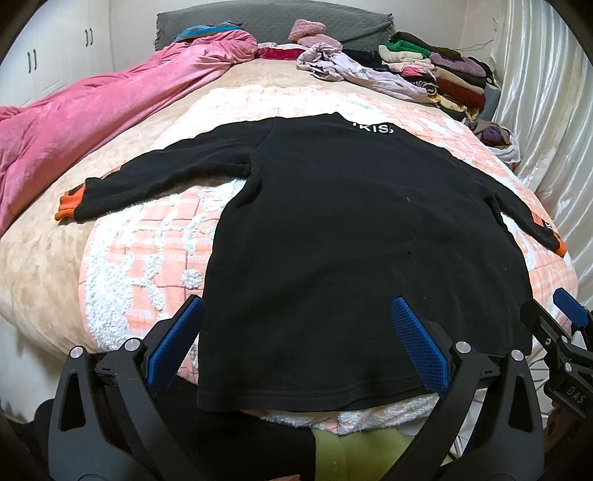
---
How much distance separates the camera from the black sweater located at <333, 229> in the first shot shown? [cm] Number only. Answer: 21.9
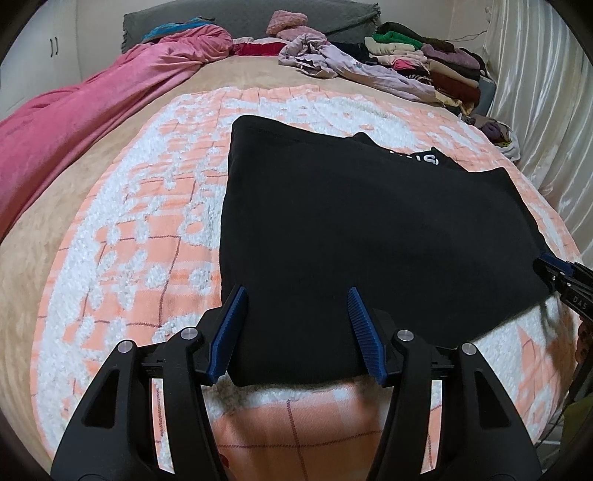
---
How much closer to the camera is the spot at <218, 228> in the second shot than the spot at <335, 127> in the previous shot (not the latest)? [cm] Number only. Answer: 19.2
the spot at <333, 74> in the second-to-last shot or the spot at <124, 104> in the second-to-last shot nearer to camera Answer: spot at <124, 104> in the second-to-last shot
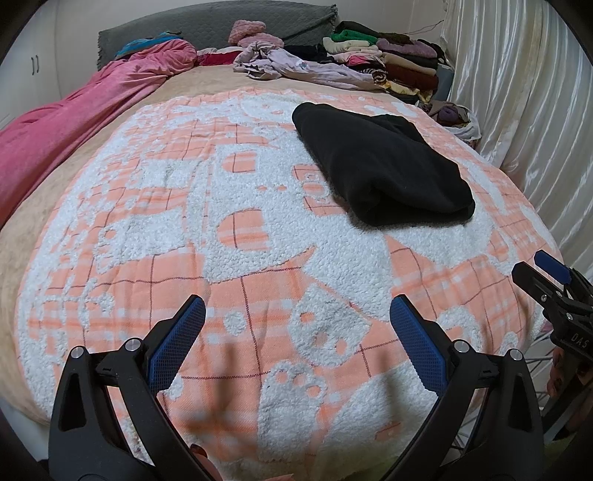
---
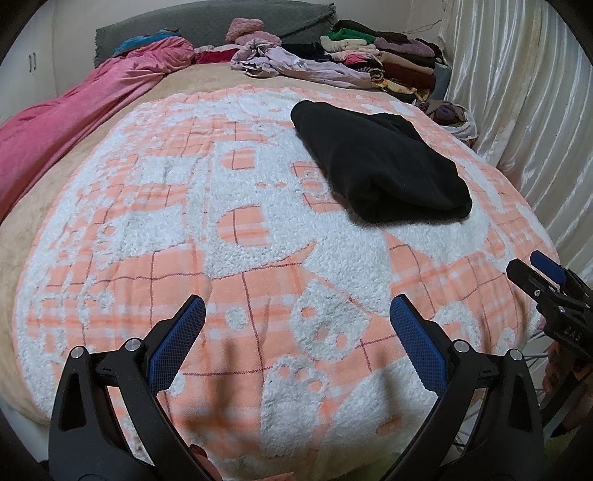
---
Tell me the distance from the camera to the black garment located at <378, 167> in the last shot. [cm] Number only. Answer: 19.8
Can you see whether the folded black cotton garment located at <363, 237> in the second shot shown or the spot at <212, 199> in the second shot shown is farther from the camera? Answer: spot at <212, 199> in the second shot shown
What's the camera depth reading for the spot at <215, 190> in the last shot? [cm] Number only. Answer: 23.7
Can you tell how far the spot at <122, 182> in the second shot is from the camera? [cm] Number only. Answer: 20.4
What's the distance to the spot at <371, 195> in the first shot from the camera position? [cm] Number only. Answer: 25.9
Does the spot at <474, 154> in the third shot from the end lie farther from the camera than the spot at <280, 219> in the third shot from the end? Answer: yep
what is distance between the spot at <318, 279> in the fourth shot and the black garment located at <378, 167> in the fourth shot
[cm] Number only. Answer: 11.8
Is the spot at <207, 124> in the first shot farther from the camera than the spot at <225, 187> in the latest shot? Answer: yep
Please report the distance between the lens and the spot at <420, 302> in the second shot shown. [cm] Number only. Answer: 12.6
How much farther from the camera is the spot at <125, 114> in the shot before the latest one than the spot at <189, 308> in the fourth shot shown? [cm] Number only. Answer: 39.7
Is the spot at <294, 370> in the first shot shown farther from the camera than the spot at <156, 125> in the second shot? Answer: nope
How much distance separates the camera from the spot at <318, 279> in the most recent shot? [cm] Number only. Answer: 17.5
